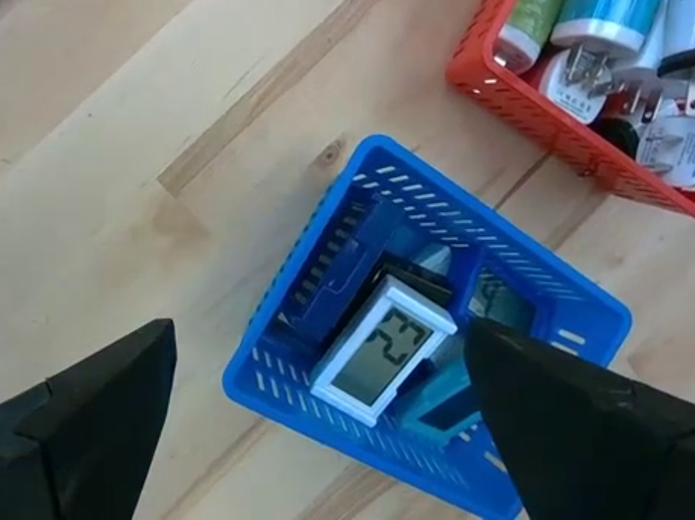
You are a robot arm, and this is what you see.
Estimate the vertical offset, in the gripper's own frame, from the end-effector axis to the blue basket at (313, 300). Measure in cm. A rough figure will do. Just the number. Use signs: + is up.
-3
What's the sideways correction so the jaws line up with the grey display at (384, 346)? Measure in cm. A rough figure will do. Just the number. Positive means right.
4
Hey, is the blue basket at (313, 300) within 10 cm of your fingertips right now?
Yes.
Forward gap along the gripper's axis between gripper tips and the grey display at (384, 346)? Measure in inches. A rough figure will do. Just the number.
4
